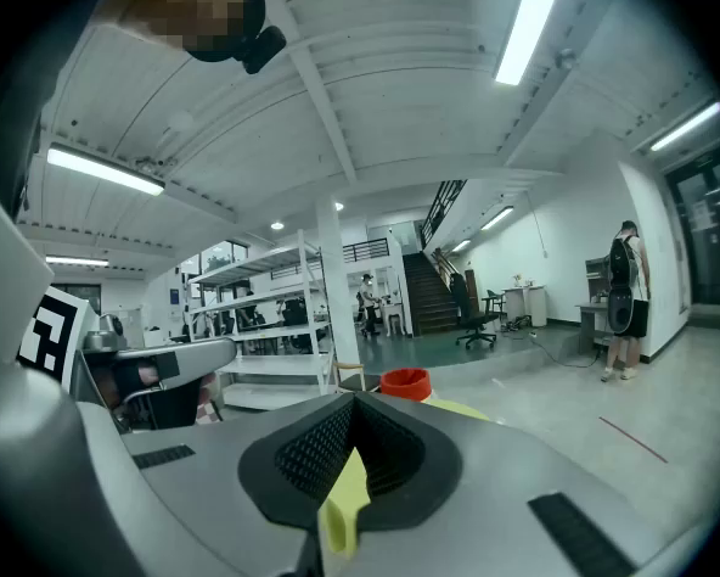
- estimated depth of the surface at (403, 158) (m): 1.95
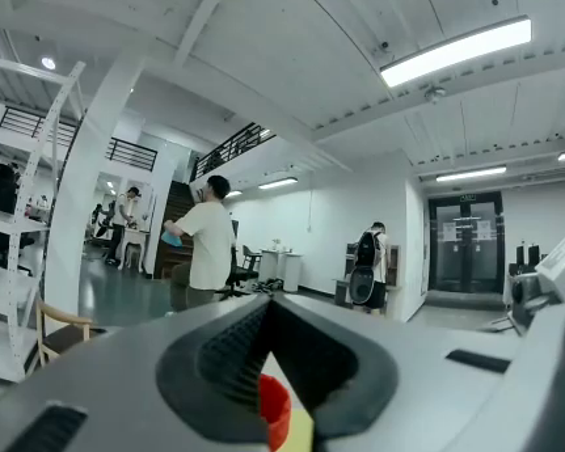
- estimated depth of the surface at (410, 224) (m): 2.90
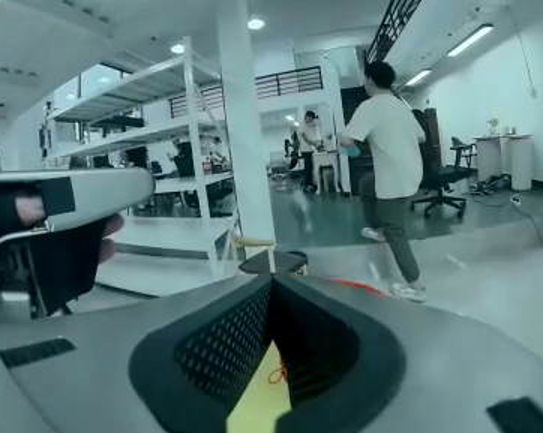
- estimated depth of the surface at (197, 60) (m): 1.22
